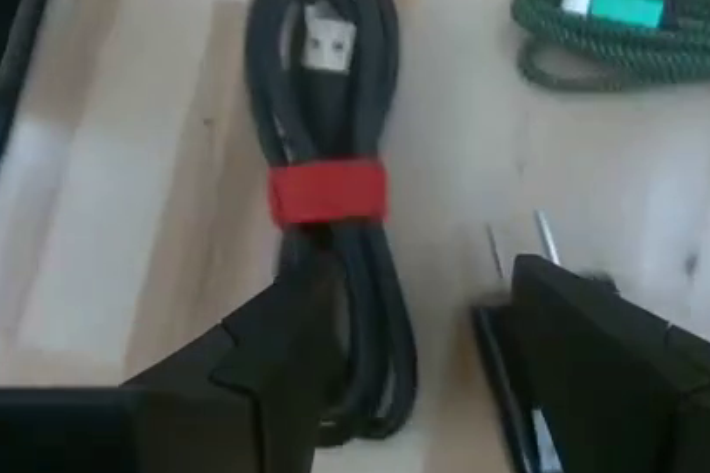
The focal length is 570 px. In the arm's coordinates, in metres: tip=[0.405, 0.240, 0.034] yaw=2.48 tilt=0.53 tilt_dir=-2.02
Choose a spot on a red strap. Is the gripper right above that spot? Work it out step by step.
Red strap: pixel (329, 190)
Spot straight below the gripper: (431, 272)
Offset right in the picture ≈ -0.023 m
Offset up in the picture ≈ 0.019 m
Picture right, in the arm's axes = (cos(yaw), sin(yaw)) = (cos(2.48), sin(2.48)) = (-0.789, 0.614)
Picture up, in the arm's axes = (-sin(yaw), cos(yaw)) = (-0.614, -0.789)
Move = offset right × picture right + offset up × picture up = -0.023 × (-0.789, 0.614) + 0.019 × (-0.614, -0.789) = (0.006, -0.029) m
Goal = tip + move = (0.405, 0.240) + (0.006, -0.029) = (0.411, 0.211) m
Length of the move = √(0.006² + (-0.029)²) = 0.030 m
Lined up (within 0.02 m)? 0.030 ≥ 0.02, so no
